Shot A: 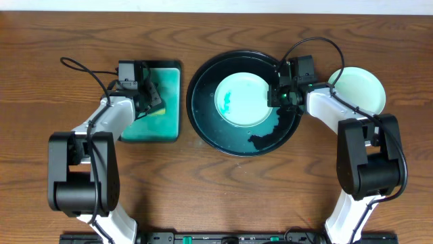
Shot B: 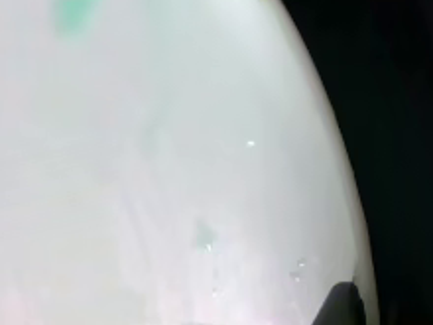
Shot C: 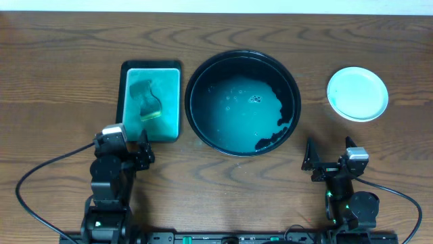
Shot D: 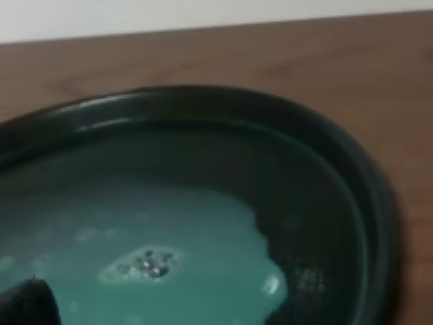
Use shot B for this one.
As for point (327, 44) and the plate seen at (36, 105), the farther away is the plate seen at (36, 105).
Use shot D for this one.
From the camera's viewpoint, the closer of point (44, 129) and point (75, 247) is point (75, 247).
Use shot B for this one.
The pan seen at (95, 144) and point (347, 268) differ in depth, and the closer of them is point (347, 268).
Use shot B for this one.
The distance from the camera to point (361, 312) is 3.5 inches.
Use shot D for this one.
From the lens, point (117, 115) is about 19.8 inches away.
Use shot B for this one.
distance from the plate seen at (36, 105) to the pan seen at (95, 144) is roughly 0.7 inches
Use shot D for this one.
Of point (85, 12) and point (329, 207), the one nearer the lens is point (329, 207).
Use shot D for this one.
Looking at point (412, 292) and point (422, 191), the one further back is point (422, 191).
